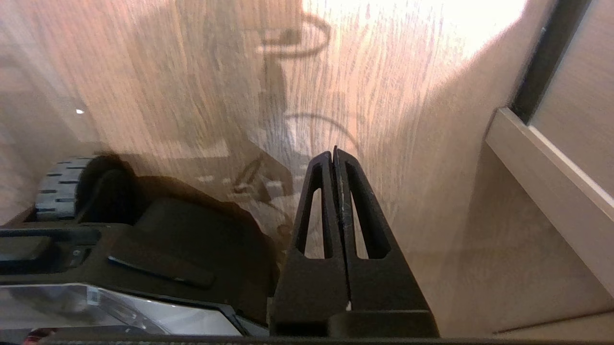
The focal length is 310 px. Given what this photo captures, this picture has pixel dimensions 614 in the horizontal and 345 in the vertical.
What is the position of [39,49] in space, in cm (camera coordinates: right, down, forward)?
(-33.8, -15.5, 39.3)

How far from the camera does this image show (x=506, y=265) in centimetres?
71.9

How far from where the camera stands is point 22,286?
0.298 meters

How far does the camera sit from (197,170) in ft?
1.709

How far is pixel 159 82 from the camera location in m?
0.424

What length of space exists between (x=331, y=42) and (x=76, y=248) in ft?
1.277

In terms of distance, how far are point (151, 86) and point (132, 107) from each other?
4.9cm

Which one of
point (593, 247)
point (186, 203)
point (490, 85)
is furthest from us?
point (186, 203)

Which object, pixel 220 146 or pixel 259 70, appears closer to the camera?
pixel 259 70

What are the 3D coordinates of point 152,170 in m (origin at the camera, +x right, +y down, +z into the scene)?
(-0.258, -0.001, 0.519)

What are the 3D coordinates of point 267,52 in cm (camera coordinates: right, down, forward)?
(-5.0, -15.4, 40.3)

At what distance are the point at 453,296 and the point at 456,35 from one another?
25.57 inches

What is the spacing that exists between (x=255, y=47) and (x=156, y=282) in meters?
0.304

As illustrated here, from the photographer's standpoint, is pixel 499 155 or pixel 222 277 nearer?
pixel 222 277

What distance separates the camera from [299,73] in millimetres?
423

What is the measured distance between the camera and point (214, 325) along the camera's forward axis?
1.182 ft

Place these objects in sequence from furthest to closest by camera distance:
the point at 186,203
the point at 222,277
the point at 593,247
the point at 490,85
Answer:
the point at 186,203 > the point at 490,85 > the point at 222,277 > the point at 593,247

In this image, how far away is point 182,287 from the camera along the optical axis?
13.76 inches

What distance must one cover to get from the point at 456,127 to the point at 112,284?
1.652 ft

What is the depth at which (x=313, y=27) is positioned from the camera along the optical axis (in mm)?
387

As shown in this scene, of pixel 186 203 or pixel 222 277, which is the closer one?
pixel 222 277

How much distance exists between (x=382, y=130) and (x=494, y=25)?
19.7 cm

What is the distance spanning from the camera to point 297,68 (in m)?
0.418
